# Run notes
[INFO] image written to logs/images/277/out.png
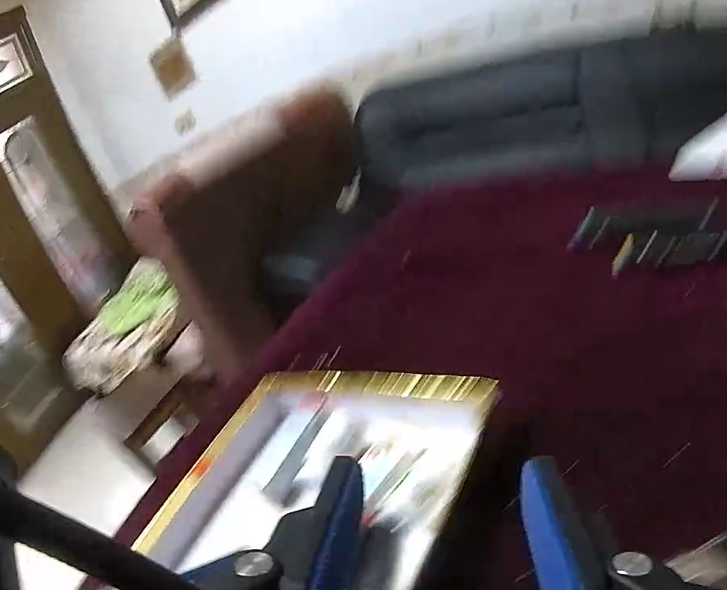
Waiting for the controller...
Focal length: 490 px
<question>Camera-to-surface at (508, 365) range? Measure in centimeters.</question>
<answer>38.5</answer>
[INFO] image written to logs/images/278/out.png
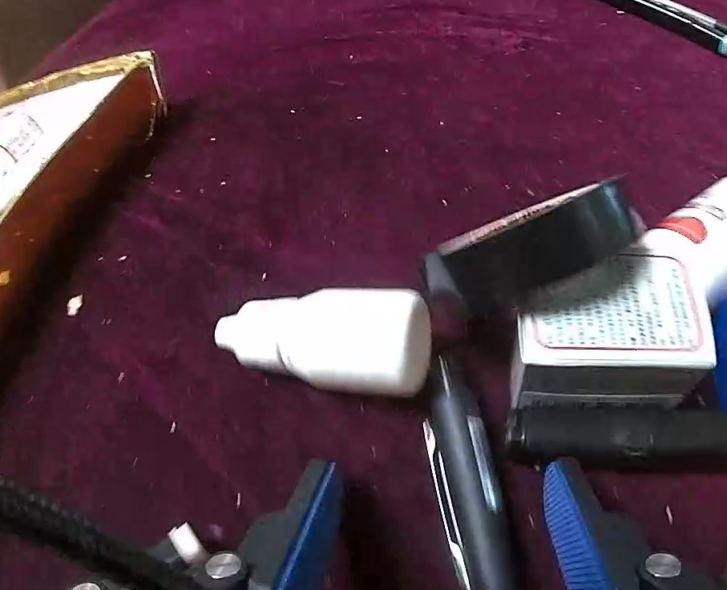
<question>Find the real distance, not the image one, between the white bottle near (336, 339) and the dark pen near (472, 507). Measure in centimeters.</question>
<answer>5.3</answer>
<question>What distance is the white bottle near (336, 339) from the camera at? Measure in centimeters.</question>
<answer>12.4</answer>
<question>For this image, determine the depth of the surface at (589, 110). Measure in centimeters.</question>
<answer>19.7</answer>
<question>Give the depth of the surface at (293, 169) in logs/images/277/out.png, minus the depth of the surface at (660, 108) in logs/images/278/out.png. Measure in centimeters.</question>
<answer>144.1</answer>
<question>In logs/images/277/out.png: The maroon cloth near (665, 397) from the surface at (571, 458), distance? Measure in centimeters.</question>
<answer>8.1</answer>
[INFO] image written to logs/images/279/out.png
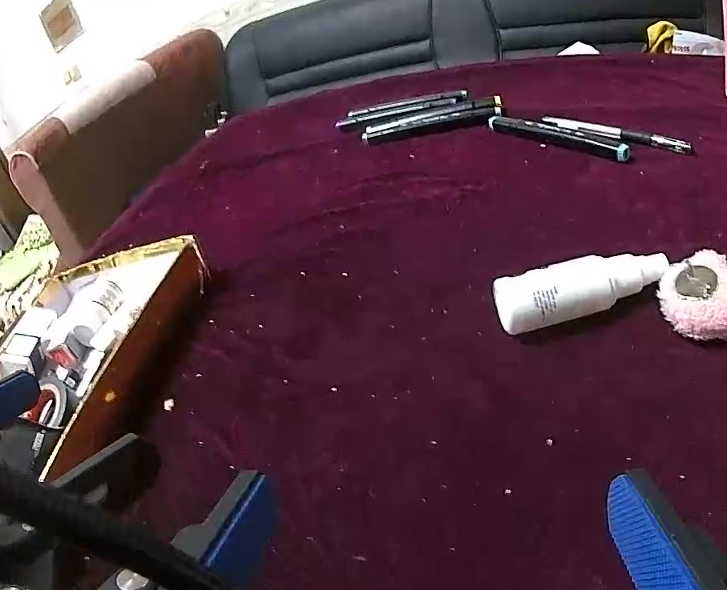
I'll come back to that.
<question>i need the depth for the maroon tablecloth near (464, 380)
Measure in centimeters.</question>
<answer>23.7</answer>
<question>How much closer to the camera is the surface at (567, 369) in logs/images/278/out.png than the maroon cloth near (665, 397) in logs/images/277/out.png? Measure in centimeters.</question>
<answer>18.6</answer>
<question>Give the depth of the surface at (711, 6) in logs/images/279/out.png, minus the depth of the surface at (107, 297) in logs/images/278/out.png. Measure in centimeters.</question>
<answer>76.4</answer>
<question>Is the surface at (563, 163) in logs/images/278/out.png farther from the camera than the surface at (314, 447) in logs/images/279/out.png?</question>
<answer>no</answer>
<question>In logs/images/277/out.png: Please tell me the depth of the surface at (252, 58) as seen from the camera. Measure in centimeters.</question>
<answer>198.2</answer>
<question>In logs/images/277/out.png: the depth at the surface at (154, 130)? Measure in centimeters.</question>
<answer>254.3</answer>
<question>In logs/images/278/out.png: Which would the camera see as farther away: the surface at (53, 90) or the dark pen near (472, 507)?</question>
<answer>surface at (53, 90)</answer>
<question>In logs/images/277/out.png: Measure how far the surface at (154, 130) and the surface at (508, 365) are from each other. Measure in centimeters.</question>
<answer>272.7</answer>
